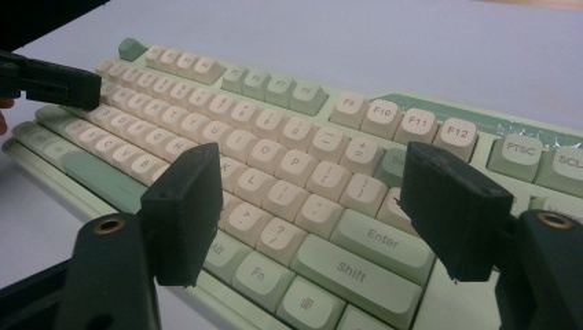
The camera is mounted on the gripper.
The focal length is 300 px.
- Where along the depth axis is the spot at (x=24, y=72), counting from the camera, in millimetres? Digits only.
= 185
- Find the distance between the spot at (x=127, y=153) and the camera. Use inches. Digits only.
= 7.1
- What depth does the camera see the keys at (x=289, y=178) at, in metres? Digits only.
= 0.153
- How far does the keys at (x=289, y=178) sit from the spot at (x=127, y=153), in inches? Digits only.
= 4.1
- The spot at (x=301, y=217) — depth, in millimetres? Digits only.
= 137
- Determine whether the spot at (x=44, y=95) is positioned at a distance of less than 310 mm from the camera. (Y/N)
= Y
